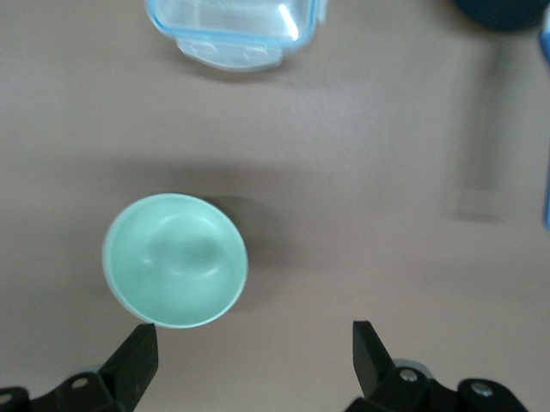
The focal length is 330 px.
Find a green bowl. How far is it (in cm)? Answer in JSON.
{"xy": [176, 262], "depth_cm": 36.4}
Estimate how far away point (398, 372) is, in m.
0.106
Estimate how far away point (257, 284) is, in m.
0.377
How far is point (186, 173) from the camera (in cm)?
35.2
